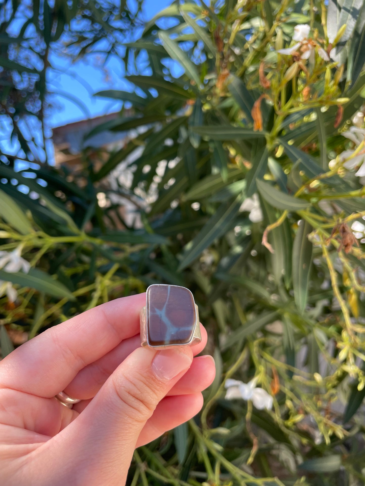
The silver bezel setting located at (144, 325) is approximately 0.9 inches in width.
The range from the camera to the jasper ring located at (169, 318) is 6.2 inches.
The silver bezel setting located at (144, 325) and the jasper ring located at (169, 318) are 0.5 inches apart.
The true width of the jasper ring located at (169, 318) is 0.8 inches.
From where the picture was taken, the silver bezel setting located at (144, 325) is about 6.4 inches away.
